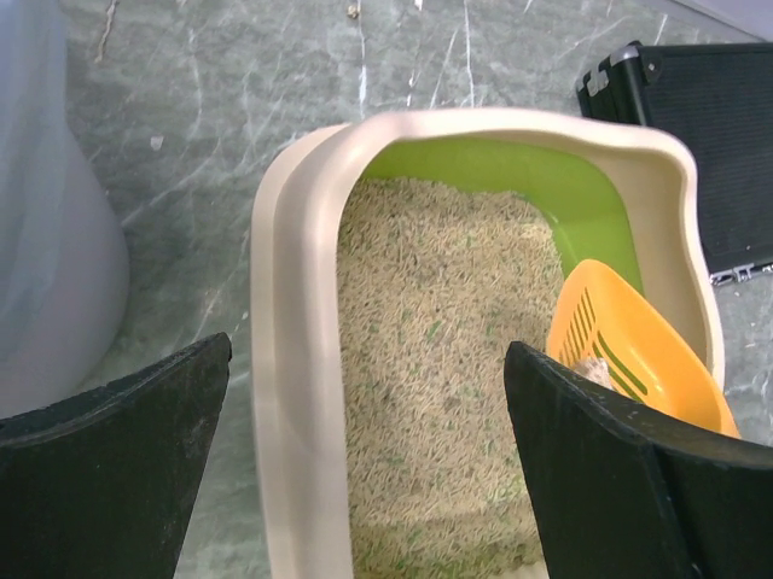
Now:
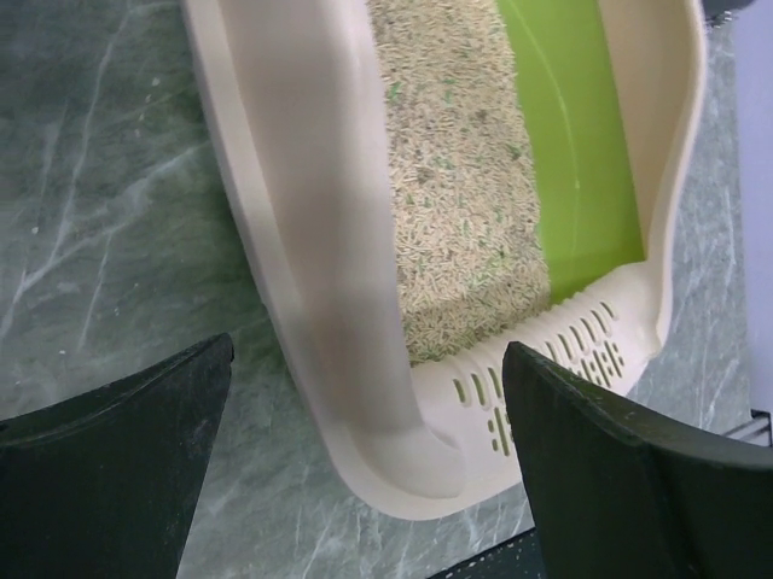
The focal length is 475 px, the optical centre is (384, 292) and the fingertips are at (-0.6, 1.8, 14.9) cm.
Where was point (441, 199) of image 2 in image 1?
[466, 423]
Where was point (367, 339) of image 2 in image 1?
out of view
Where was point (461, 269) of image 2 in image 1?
[482, 485]
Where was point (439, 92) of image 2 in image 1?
[480, 326]
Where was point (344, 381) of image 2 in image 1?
out of view
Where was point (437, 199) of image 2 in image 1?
[462, 423]
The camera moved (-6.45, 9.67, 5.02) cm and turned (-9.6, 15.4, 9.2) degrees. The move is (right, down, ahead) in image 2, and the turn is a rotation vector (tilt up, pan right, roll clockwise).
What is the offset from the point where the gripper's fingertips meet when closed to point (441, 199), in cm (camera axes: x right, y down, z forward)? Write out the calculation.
Match in image 1: (466, 423)
Lens distortion: small
Without the rotation = (466, 423) rotated by (9.6, -15.4, -9.2) degrees = (350, 335)
Shift in y = 335 - 199 = 136 px
Pixels from centre = 335 - 292 = 43 px
Depth = (focal length * move down - pixels from centre * move ahead) / shift = (475 * 9.67 - 43 * 5.02) / 136 = (4593.25 - 215.86) / 136 = 4377.39 / 136 = 32.2 cm
Right of the camera = (x - centre x) * depth / focal length = (441 - 384) * 32.2 / 475 = 3.9 cm
Down from the camera = (y - centre y) * depth / focal length = (199 - 292) * 32.2 / 475 = -6.3 cm
Offset = (right, down, depth) - fingertips = (3.9, -6.3, 32.2) - (-0.6, 1.8, 14.9) = (4.5, -8.1, 17.3) cm
Would closing now pinch that exact spot? no
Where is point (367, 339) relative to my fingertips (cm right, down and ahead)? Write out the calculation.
Match in image 1: out of view, so can't triangulate
Depth by eye ~ 18.1 cm
Right of the camera = (x - centre x) * depth / focal length = (367 - 384) * 18.1 / 475 = -0.6 cm
Down from the camera = (y - centre y) * depth / focal length = (339 - 292) * 18.1 / 475 = 1.8 cm
Offset = (right, down, depth) - fingertips = (-0.6, 1.8, 18.1) - (-0.6, 1.8, 14.9) = (0.0, 0.0, 3.2) cm
Would closing now pinch that exact spot? no
